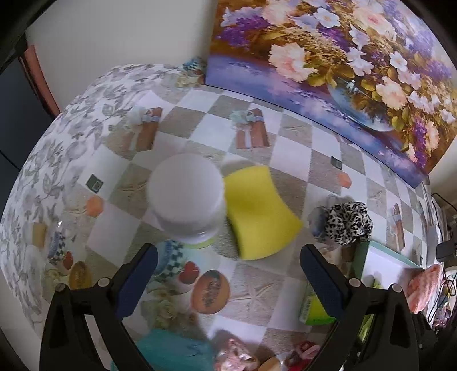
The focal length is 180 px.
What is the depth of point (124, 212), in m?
0.19
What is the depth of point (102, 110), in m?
0.27
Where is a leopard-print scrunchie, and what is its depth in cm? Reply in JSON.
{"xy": [348, 223], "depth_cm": 18.0}
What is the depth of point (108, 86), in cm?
31.0
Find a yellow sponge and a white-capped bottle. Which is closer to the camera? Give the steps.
Yellow sponge: pixel (257, 211), depth ~ 17.9 cm
White-capped bottle: pixel (186, 197), depth ~ 10.3 cm
Compare the depths: 10.3 < 17.9
Closer to the camera: white-capped bottle
